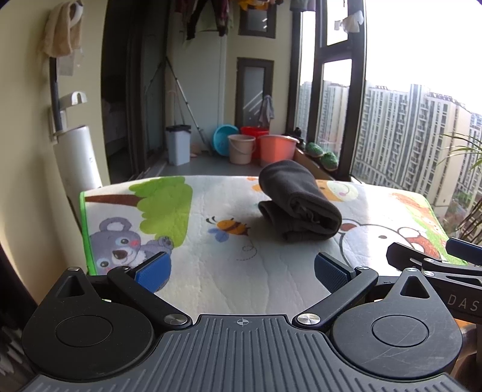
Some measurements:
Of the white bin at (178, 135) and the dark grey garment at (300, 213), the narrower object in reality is the dark grey garment.
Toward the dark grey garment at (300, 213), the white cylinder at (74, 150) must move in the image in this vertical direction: down.
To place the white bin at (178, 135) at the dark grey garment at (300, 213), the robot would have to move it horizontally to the right in the image.
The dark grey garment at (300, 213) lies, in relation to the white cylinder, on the right side of it in the image.
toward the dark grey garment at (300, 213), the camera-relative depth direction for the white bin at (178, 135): closer
